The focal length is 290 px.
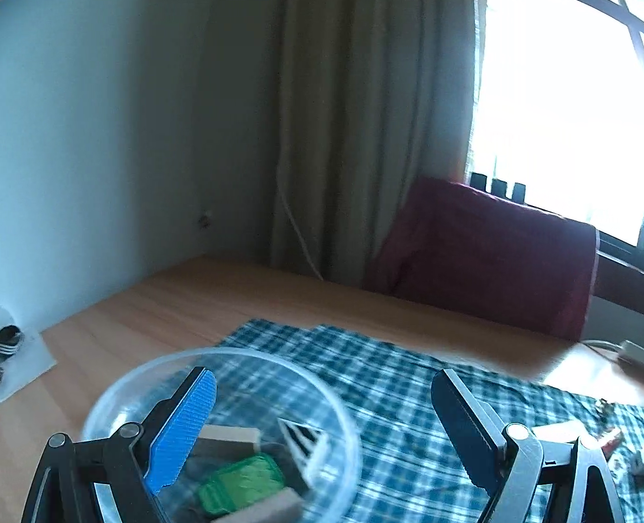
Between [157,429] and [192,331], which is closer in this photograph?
[157,429]

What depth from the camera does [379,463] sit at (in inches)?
7.67

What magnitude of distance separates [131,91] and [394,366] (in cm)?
63.8

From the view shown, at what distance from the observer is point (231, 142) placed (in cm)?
64.5

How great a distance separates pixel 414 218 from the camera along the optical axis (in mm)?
590

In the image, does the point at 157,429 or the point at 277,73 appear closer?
the point at 157,429

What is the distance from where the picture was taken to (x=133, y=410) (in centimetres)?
20.4

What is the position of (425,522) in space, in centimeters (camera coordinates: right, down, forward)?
(7.8, 19.0, 13.6)

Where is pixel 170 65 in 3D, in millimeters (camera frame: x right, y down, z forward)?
(-309, -416, 432)

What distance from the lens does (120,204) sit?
0.43 metres

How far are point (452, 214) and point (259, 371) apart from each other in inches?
18.69

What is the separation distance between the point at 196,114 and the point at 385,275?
55.9 centimetres

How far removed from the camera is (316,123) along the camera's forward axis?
26.64 inches

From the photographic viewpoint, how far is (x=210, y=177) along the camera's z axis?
61.9 centimetres

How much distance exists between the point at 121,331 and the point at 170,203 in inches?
11.86

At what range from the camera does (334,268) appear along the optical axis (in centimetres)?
78.3

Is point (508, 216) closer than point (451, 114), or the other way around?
point (508, 216)

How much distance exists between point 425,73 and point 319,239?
504mm

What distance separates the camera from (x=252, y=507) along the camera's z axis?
127 millimetres

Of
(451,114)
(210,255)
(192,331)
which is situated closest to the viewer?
(192,331)

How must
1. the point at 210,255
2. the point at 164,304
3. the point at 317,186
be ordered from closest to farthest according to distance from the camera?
the point at 164,304, the point at 210,255, the point at 317,186

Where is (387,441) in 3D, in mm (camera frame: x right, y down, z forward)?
(60, 161, 219)

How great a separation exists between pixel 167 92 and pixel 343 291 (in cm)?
54.6
